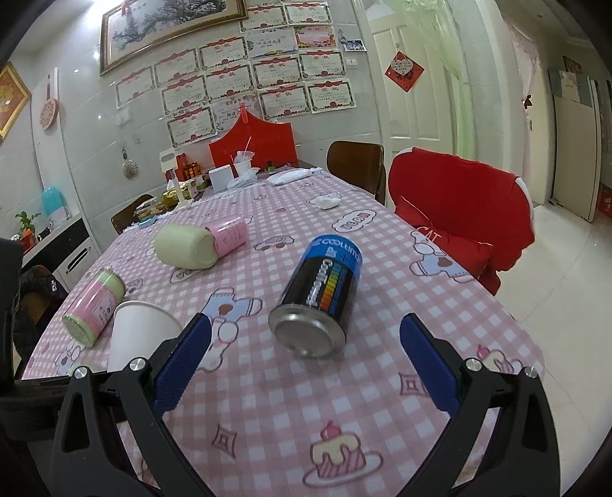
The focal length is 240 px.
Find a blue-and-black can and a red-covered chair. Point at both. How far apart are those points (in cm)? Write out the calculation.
Blue-and-black can: at (321, 294), depth ≈ 17.4 cm
Red-covered chair: at (459, 207), depth ≈ 43.3 cm
Difference in the image plane ≈ 35.2 cm
Depth difference = 43.3 - 17.4 = 25.9 cm
Distance = sqrt(difference in the image plane^2 + depth difference^2) = sqrt(35.2^2 + 25.9^2) = 43.7 cm
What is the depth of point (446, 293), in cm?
22.1
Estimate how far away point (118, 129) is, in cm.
92.3
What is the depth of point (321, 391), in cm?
16.4
